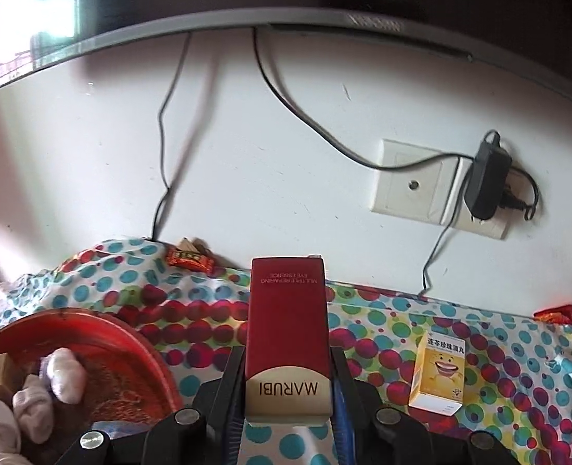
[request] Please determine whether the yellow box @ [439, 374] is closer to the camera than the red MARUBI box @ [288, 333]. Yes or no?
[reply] no
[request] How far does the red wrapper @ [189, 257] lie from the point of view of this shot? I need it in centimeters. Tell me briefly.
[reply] About 43.0 centimeters.
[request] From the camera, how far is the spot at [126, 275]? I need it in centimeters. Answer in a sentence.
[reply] It's about 38.6 centimeters away.
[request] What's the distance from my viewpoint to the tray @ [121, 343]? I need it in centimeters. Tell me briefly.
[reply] Maybe 30.3 centimeters.
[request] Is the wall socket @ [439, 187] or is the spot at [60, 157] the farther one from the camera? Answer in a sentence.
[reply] The spot at [60, 157], it's more distant.
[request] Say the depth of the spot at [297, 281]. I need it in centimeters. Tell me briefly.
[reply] Maybe 11.7 centimeters.
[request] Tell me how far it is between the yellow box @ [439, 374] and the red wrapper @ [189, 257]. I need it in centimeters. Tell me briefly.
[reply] Around 34.6 centimeters, point to point.
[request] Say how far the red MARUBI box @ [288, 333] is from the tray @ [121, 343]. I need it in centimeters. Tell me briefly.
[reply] Around 28.2 centimeters, point to point.
